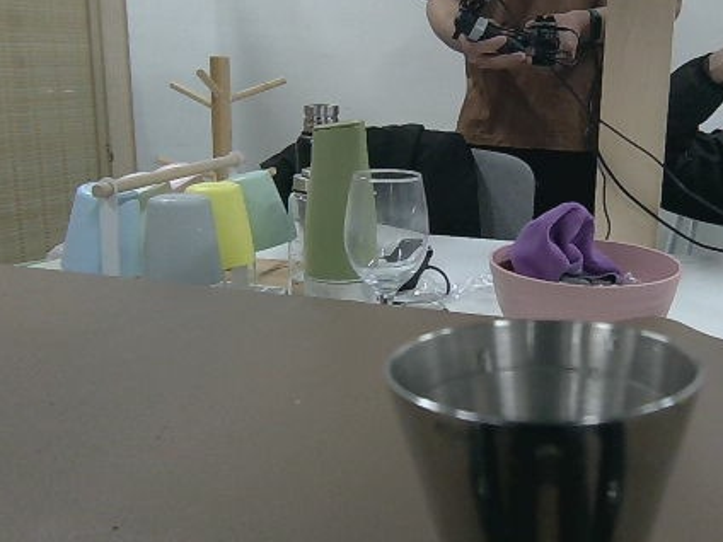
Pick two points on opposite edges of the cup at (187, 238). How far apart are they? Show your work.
Actual size ≈ 6.3 cm
Edge pixels: (144, 238), (215, 238)
Size in pixels = 215 - 144 = 71 px
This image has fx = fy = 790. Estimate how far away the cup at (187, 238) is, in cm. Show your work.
Distance = focal length * actual size / size in pixels = 790 * 6.3 / 71 = 70.1 cm
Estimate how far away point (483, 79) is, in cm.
163.4
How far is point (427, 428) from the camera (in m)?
0.189
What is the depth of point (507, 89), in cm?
160.6
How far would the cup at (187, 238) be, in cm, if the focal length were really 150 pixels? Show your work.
Distance = focal length * actual size / size in pixels = 150 * 6.3 / 71 = 13.3 cm
